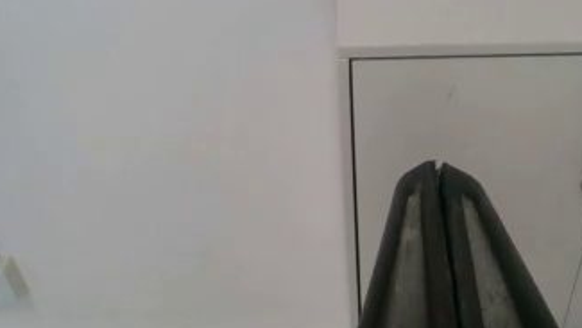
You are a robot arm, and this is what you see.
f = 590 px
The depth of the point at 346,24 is 485 millimetres.
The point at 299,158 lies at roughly 846 millimetres from the camera.
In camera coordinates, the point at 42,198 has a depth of 911 millimetres.
